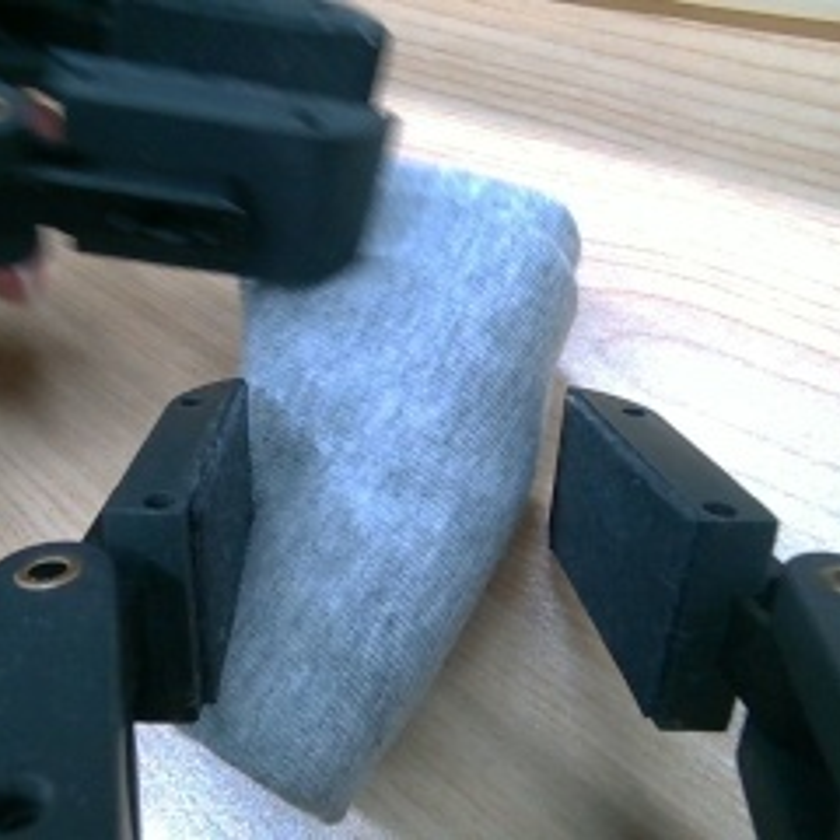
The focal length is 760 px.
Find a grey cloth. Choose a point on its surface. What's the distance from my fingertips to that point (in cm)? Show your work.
Where the fingertips would meet: at (402, 464), depth ≈ 11.2 cm
Grey cloth: at (400, 355), depth ≈ 8.6 cm
Forward = object depth - fingertip depth = 8.6 - 11.2 = -2.6 cm
Right of the fingertips ≈ -0.2 cm
Down from the fingertips ≈ -1.4 cm
Straight-line distance = √(forward² + right² + down²) = √((-2.6)² + (-0.2)² + (-1.4)²) = 3.0 cm
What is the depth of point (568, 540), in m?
0.089
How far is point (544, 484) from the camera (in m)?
0.105
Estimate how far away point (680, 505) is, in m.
0.067
